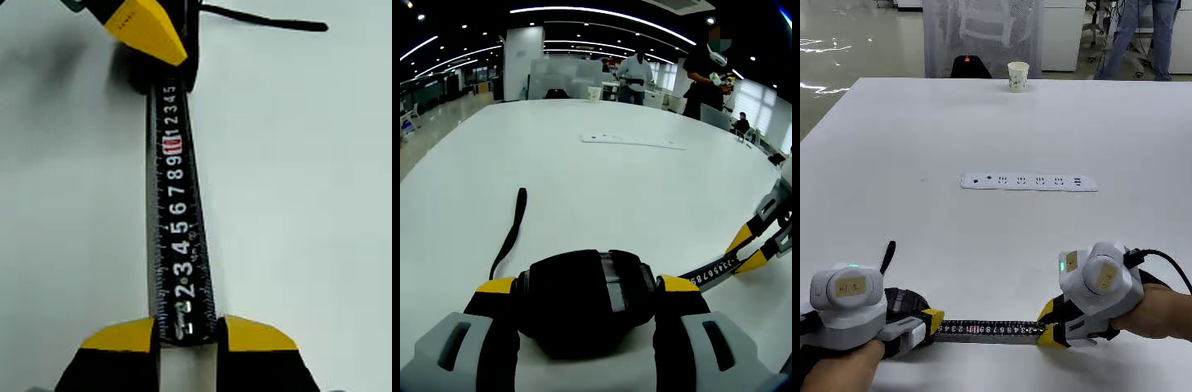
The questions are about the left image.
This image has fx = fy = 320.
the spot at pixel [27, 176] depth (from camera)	17 cm
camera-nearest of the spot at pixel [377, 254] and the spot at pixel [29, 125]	The spot at pixel [377, 254]
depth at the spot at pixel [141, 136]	19 cm
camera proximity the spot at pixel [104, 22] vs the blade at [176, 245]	The blade at [176, 245]
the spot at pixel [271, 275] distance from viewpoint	15 cm
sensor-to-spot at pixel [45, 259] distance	15 cm
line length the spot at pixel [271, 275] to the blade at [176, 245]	5 cm
